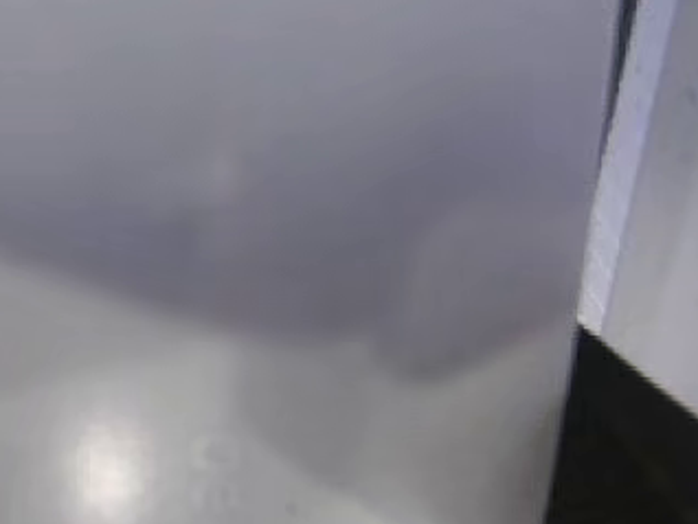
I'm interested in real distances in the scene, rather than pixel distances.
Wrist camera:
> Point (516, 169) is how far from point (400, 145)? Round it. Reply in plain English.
A straight line from point (400, 145) to point (516, 169) would be 1 cm long.
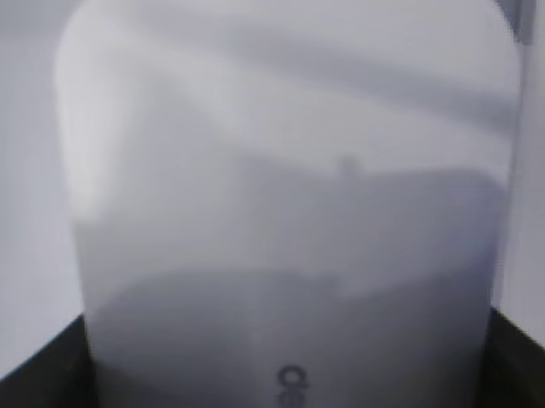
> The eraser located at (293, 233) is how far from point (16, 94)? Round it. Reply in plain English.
A straight line from point (16, 94) to the eraser located at (293, 233) would be 29 cm long.
